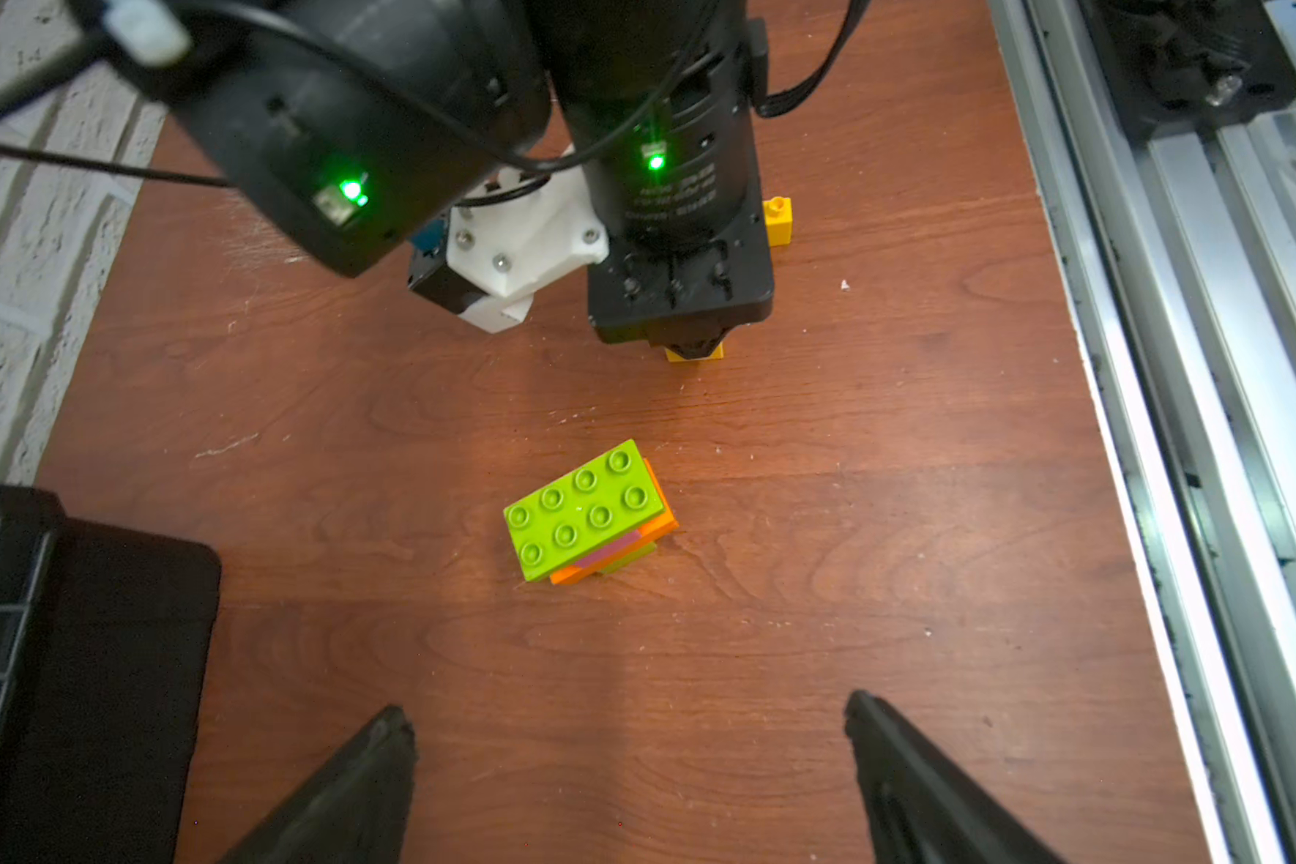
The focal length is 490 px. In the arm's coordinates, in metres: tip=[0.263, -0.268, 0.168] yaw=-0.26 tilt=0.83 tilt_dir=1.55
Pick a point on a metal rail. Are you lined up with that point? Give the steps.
Metal rail: pixel (1199, 366)
Spot straight below the gripper: (721, 654)
Offset right in the image ≈ 0.230 m
Offset up in the image ≈ 0.120 m
Image right, in the arm's axes = (cos(yaw), sin(yaw)) = (cos(-0.26), sin(-0.26)) = (0.966, -0.257)
Image up, in the arm's axes = (-sin(yaw), cos(yaw)) = (0.257, 0.966)
Move = offset right · image right + offset up · image up = 0.230 · (0.966, -0.257) + 0.120 · (0.257, 0.966) = (0.253, 0.057) m
Target = tip + move = (0.263, -0.268) + (0.253, 0.057) = (0.516, -0.211) m
Distance to move = √(0.253² + 0.057²) = 0.259 m
Lined up (within 0.02 m)? 0.259 ≥ 0.02, so no
